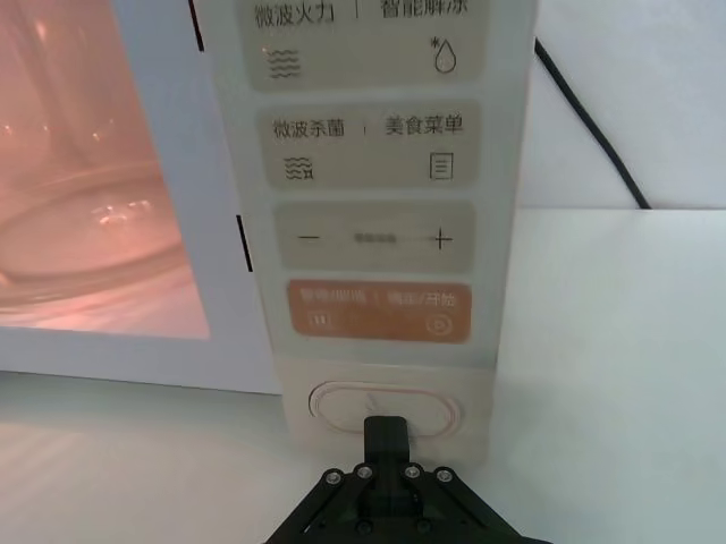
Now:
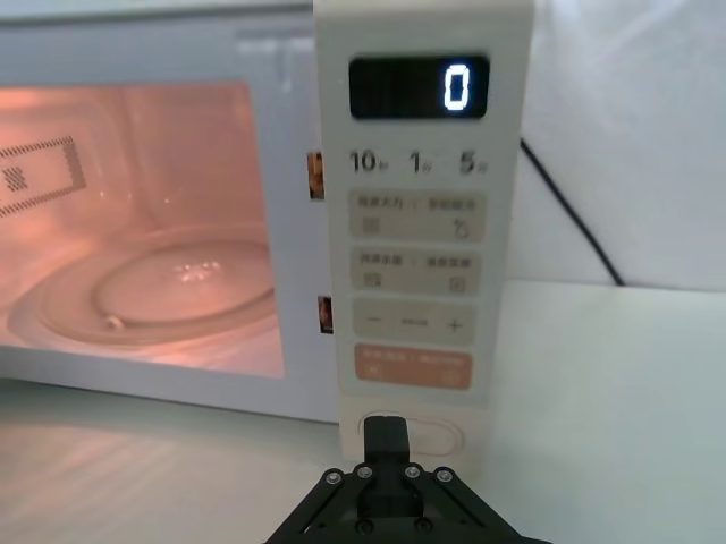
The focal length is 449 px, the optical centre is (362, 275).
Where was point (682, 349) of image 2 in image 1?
out of view
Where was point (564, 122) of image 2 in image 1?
out of view
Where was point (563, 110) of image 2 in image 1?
out of view
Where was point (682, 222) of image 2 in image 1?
out of view
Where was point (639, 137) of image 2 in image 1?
out of view
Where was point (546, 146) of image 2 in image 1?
out of view
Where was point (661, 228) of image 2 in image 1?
out of view
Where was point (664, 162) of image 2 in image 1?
out of view
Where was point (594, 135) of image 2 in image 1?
out of view
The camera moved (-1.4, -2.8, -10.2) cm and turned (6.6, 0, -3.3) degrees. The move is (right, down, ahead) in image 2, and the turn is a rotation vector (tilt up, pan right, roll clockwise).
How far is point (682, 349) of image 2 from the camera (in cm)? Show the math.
In image 1: out of view, so can't triangulate
Depth by eye ≈ 31.5 cm
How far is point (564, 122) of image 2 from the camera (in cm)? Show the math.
In image 1: out of view, so can't triangulate
Depth by eye ≈ 33.4 cm
